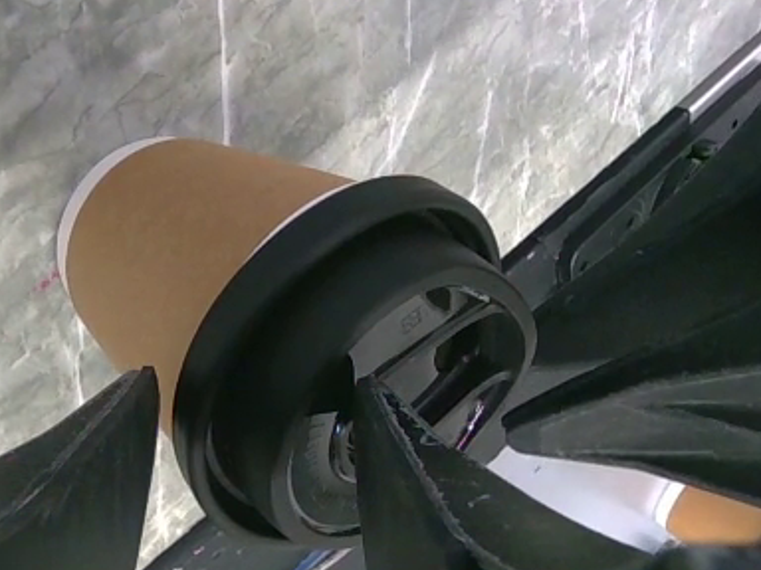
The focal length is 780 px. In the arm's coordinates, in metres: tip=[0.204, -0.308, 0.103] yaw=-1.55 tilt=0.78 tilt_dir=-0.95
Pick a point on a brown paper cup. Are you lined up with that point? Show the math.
Brown paper cup: at (169, 214)
Spot straight below the gripper: (252, 391)
Offset right in the picture: about 0.008 m, after correcting for the viewing angle (in raw pixels, the point is left of the landing spot)
Offset up in the picture: about 0.022 m
Picture right, in the arm's axes = (cos(yaw), sin(yaw)) = (cos(-1.55), sin(-1.55)) = (0.021, -1.000)
Picture up, in the arm's axes = (-sin(yaw), cos(yaw)) = (1.000, 0.021)
Move = offset right * picture right + offset up * picture up = 0.008 * (0.021, -1.000) + 0.022 * (1.000, 0.021) = (0.022, -0.008) m
Target = tip + move = (0.204, -0.308) + (0.022, -0.008) = (0.226, -0.316) m
Length of the move = sqrt(0.022^2 + (-0.008)^2) = 0.023 m
Lined up (within 0.02 m)? 0.023 >= 0.02, so no
